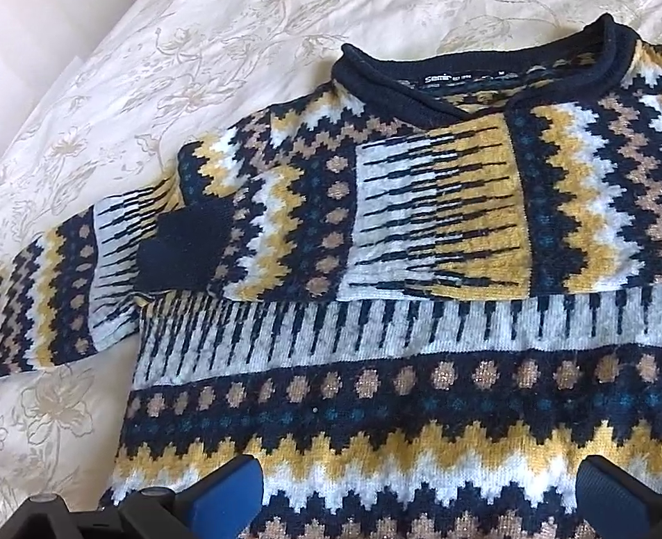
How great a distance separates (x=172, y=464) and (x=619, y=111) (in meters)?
0.301

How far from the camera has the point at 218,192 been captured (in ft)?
1.147

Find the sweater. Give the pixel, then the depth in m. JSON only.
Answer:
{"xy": [520, 332], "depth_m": 0.210}

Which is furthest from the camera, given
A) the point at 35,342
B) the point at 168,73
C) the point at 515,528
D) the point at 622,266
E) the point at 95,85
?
the point at 95,85

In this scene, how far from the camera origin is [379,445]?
0.207 meters

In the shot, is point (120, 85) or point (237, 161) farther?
point (120, 85)

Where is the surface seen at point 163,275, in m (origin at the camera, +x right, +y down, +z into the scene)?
(-0.107, 0.002, 0.318)

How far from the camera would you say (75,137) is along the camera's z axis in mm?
496

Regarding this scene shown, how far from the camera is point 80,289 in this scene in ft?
1.139

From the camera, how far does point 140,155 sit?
1.393ft

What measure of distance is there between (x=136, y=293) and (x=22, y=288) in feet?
0.480

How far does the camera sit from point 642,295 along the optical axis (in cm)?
19.4

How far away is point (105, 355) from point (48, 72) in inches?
55.35

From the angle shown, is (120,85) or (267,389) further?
(120,85)

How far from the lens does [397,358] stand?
8.92 inches

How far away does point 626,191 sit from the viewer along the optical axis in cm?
21.9

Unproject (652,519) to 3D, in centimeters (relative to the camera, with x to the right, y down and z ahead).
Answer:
(5.8, 4.5, 7.2)

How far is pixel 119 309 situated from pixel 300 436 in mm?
161
